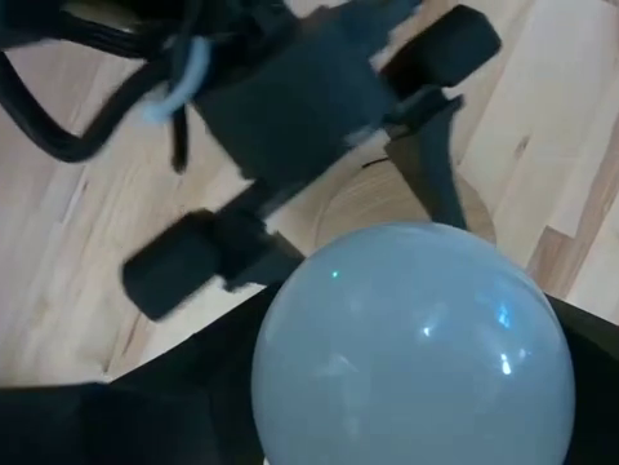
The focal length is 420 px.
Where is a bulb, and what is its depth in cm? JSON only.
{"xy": [414, 375], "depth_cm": 7.3}
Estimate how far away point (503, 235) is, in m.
0.37
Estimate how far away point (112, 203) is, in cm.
34.6
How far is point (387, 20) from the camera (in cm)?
12.3
